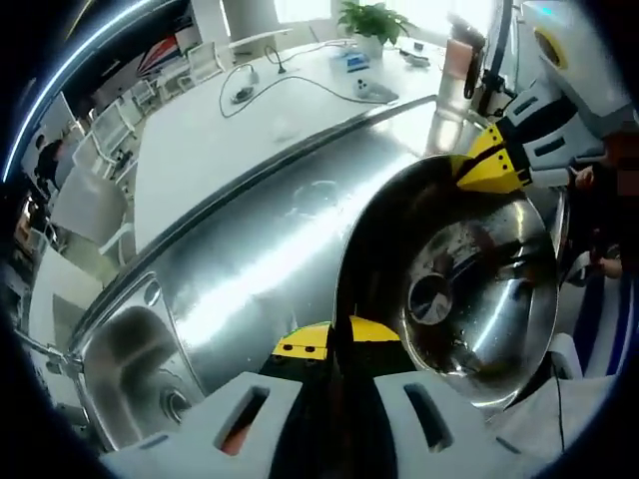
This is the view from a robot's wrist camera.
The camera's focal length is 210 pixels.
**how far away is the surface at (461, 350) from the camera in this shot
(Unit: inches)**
around 5.4 inches

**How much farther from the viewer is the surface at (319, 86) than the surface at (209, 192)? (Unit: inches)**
around 8.2 inches

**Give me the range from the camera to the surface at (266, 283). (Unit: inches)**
around 8.3 inches

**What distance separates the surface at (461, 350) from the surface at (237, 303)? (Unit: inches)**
around 9.0 inches

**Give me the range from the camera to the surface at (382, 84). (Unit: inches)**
around 21.8 inches

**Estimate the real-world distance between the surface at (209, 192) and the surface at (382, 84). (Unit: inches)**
around 23.8 inches

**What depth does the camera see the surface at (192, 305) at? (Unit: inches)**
around 7.9 inches

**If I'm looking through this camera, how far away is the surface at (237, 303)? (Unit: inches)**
around 7.9 inches

